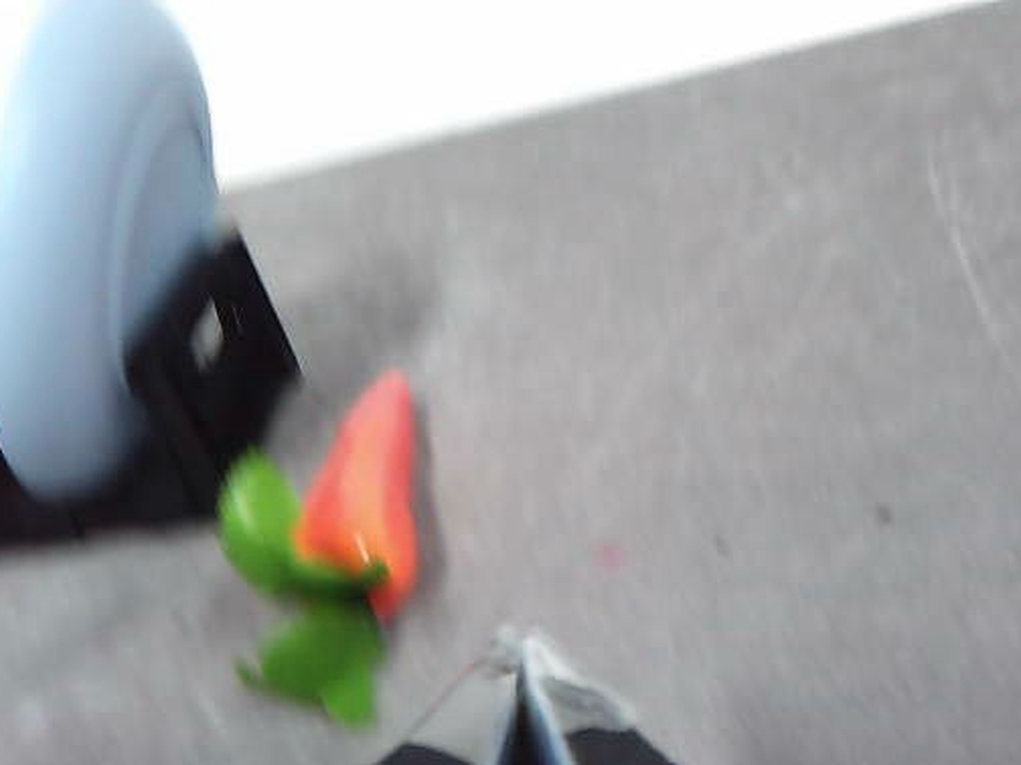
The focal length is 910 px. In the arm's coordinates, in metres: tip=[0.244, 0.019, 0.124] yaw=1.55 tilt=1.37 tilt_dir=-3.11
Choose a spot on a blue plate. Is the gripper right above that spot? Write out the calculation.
Blue plate: pixel (86, 276)
Spot straight below the gripper: below the picture
Offset right in the picture ≈ -0.140 m
Offset up in the picture ≈ 0.185 m
Picture right, in the arm's axes = (cos(yaw), sin(yaw)) = (cos(1.55), sin(1.55)) = (0.021, 1.000)
Picture up, in the arm's axes = (-sin(yaw), cos(yaw)) = (-1.000, 0.021)
Move = offset right * picture right + offset up * picture up = -0.140 * (0.021, 1.000) + 0.185 * (-1.000, 0.021) = (-0.188, -0.136) m
New position = tip + move = (0.244, 0.019) + (-0.188, -0.136) = (0.056, -0.117) m
Distance to move = sqrt((-0.188)^2 + (-0.136)^2) = 0.232 m
Lined up (within 0.02 m)? 0.232 >= 0.02, so no
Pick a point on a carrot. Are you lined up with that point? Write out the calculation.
Carrot: pixel (367, 496)
Spot straight below the gripper: below the picture
Offset right in the picture ≈ -0.070 m
Offset up in the picture ≈ 0.167 m
Picture right, in the arm's axes = (cos(yaw), sin(yaw)) = (cos(1.55), sin(1.55)) = (0.021, 1.000)
Picture up, in the arm's axes = (-sin(yaw), cos(yaw)) = (-1.000, 0.021)
Move = offset right * picture right + offset up * picture up = -0.070 * (0.021, 1.000) + 0.167 * (-1.000, 0.021) = (-0.168, -0.066) m
New position = tip + move = (0.244, 0.019) + (-0.168, -0.066) = (0.076, -0.047) m
Distance to move = sqrt((-0.168)^2 + (-0.066)^2) = 0.180 m
Lined up (within 0.02 m)? 0.180 >= 0.02, so no
